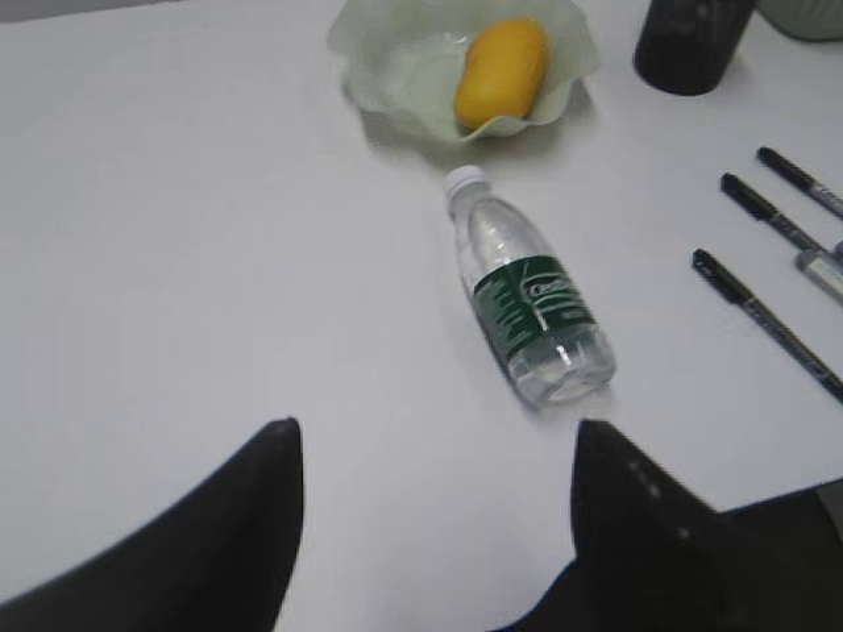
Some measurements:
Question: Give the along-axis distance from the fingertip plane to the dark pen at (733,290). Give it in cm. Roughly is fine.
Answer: 31 centimetres

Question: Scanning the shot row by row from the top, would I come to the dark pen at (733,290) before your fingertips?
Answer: yes

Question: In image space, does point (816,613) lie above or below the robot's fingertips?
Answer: below

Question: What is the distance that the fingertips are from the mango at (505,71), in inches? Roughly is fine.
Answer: 17 inches

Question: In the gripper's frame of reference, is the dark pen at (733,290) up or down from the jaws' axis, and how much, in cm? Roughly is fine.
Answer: down: 8 centimetres

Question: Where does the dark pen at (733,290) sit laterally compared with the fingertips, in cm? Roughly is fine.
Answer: right: 21 centimetres

